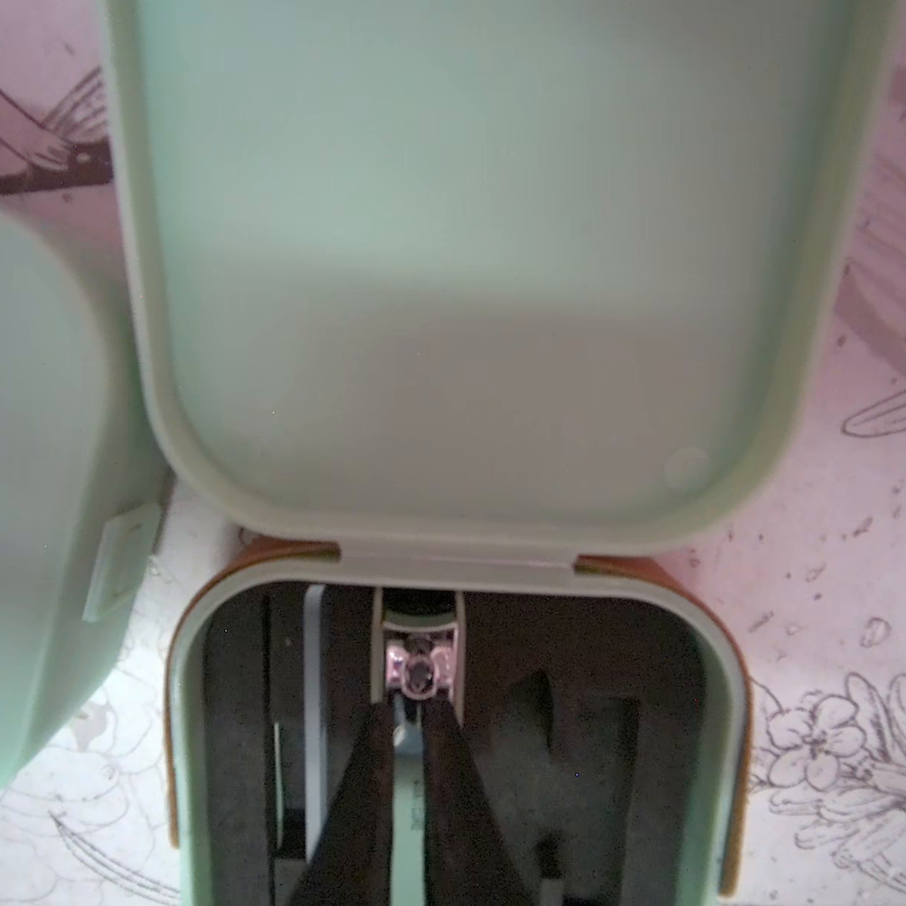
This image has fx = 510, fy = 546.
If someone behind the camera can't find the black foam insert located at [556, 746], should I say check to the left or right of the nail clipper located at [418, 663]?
right

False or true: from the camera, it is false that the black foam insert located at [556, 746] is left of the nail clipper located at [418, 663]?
true

